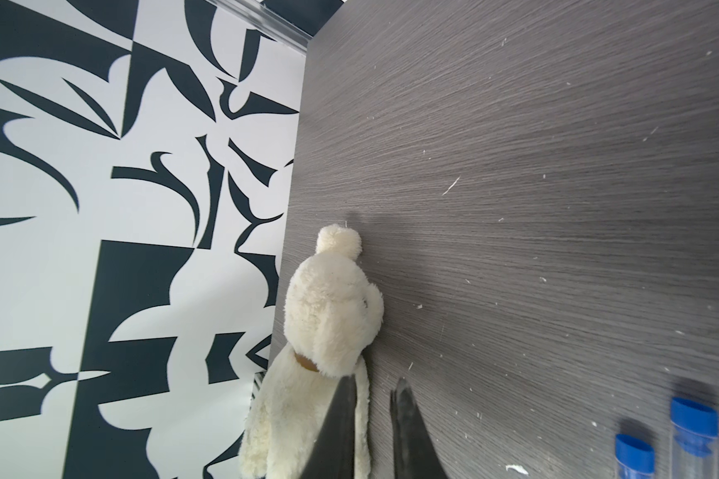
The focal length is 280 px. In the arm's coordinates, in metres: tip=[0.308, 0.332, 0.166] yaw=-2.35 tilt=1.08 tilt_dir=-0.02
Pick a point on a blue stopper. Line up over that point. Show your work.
Blue stopper: at (635, 453)
Where the gripper would land: (386, 391)
Gap right in the image ≈ 0.031 m
Gap up in the image ≈ -0.043 m
Image right, in the arm's axes = (cos(yaw), sin(yaw)) = (cos(-2.35), sin(-2.35)) = (-0.703, -0.711)
Image up, in the arm's axes = (-sin(yaw), cos(yaw)) = (0.711, -0.703)
Move = gap right · image right + gap up · image up = 0.031 · (-0.703, -0.711) + (-0.043) · (0.711, -0.703) = (-0.052, 0.008) m
Target = tip + move = (0.308, 0.332) + (-0.052, 0.008) = (0.256, 0.340) m
Length of the move = √((-0.052)² + 0.008²) = 0.053 m
Lined up before the move (within 0.02 m)? 0.053 ≥ 0.02, so no
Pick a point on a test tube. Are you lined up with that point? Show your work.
Test tube: at (695, 419)
Where the gripper would land: (386, 391)
Gap right in the image ≈ 0.056 m
Gap up in the image ≈ -0.021 m
Image right, in the arm's axes = (cos(yaw), sin(yaw)) = (cos(-2.35), sin(-2.35)) = (-0.703, -0.711)
Image up, in the arm's axes = (-sin(yaw), cos(yaw)) = (0.711, -0.703)
Move = gap right · image right + gap up · image up = 0.056 · (-0.703, -0.711) + (-0.021) · (0.711, -0.703) = (-0.054, -0.025) m
Target = tip + move = (0.308, 0.332) + (-0.054, -0.025) = (0.254, 0.307) m
Length of the move = √((-0.054)² + (-0.025)²) = 0.060 m
Lined up (within 0.02 m)? 0.060 ≥ 0.02, so no
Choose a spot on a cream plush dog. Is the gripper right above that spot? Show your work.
Cream plush dog: at (333, 303)
Where the gripper would land: (386, 391)
Gap right in the image ≈ -0.158 m
Gap up in the image ≈ 0.026 m
Image right, in the arm's axes = (cos(yaw), sin(yaw)) = (cos(-2.35), sin(-2.35)) = (-0.703, -0.711)
Image up, in the arm's axes = (-sin(yaw), cos(yaw)) = (0.711, -0.703)
Move = gap right · image right + gap up · image up = -0.158 · (-0.703, -0.711) + 0.026 · (0.711, -0.703) = (0.130, 0.094) m
Target = tip + move = (0.308, 0.332) + (0.130, 0.094) = (0.438, 0.426) m
Length of the move = √(0.130² + 0.094²) = 0.160 m
Lined up (within 0.02 m)? 0.160 ≥ 0.02, so no
